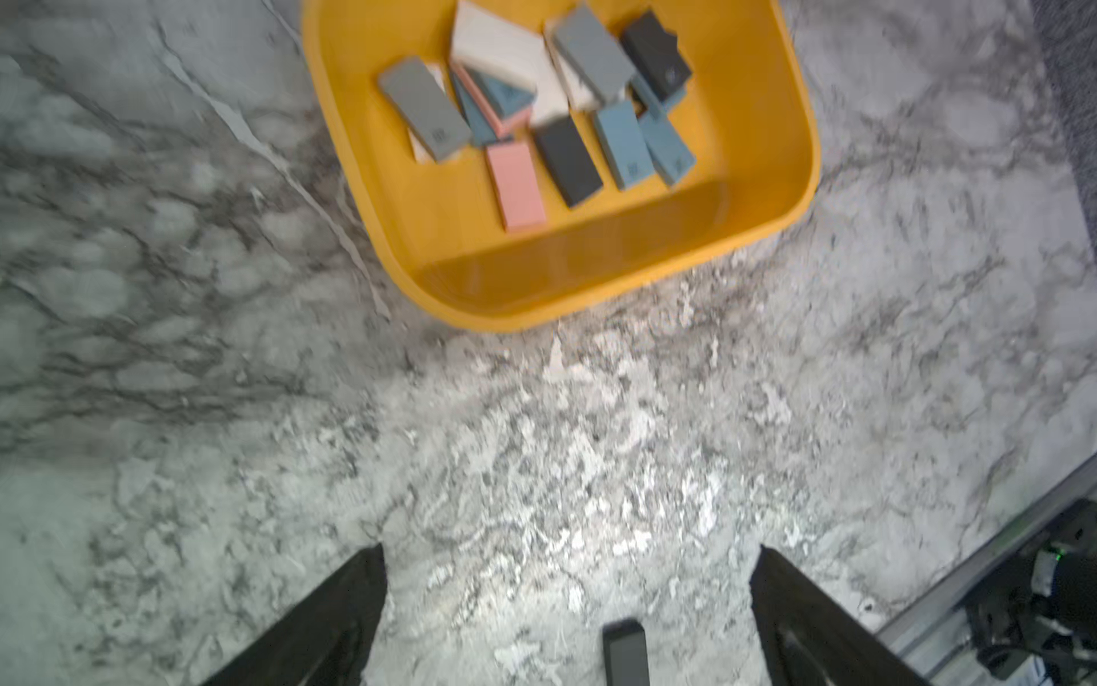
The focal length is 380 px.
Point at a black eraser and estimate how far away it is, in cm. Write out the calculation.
Location: (625, 650)
Opposite edges: (602, 655), (647, 651)
Size in the image = sqrt((647 - 602)**2 + (655 - 651)**2) = 45 px
Actual size ~ 2.7 cm
Depth = focal length * actual size / size in the image = 380 * 2.7 / 45 = 22.8 cm
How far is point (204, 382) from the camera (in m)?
0.179
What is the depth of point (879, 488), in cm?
30.0
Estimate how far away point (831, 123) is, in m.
0.300
